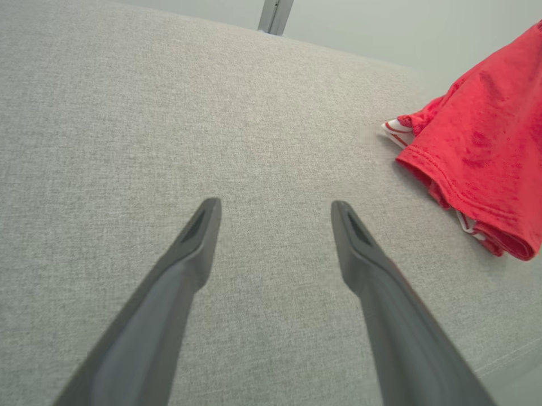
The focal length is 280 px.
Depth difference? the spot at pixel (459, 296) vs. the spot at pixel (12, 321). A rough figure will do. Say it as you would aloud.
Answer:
four inches
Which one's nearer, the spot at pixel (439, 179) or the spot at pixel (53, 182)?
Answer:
the spot at pixel (53, 182)
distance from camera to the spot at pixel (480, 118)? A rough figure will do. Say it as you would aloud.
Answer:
ten inches
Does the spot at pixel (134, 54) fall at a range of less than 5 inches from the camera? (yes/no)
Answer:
no
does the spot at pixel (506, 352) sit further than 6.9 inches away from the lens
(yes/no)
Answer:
yes
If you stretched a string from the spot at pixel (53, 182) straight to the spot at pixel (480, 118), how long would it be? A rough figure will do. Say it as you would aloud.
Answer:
fourteen inches
